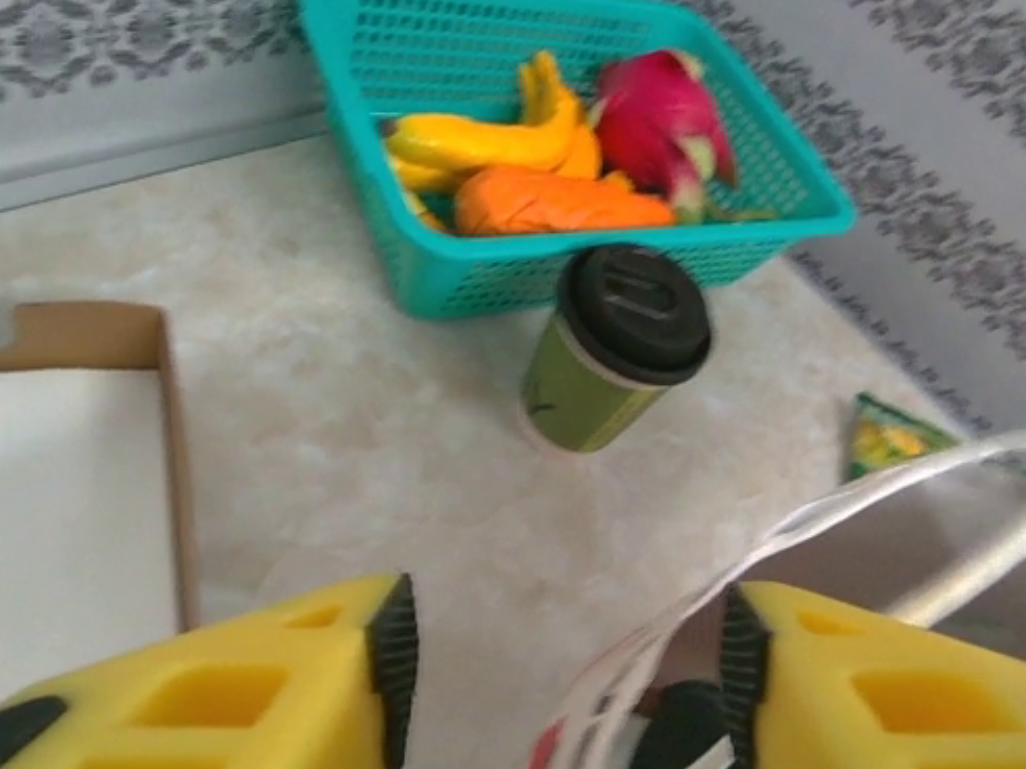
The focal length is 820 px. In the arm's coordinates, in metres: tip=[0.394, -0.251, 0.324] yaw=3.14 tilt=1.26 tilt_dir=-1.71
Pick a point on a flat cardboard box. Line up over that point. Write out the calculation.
Flat cardboard box: pixel (36, 480)
Where the gripper would land: below the picture
Offset right in the picture: about -0.134 m
Offset up in the picture: about 0.158 m
Picture right, in the arm's axes = (cos(yaw), sin(yaw)) = (cos(3.14), sin(3.14)) = (-1.000, 0.002)
Picture up, in the arm's axes = (-sin(yaw), cos(yaw)) = (-0.002, -1.000)
Move = offset right * picture right + offset up * picture up = -0.134 * (-1.000, 0.002) + 0.158 * (-0.002, -1.000) = (0.134, -0.158) m
Goal = tip + move = (0.394, -0.251) + (0.134, -0.158) = (0.528, -0.409) m
Length of the move = sqrt(0.134^2 + (-0.158)^2) = 0.207 m
Already lined up (within 0.02 m)? 0.207 >= 0.02, so no
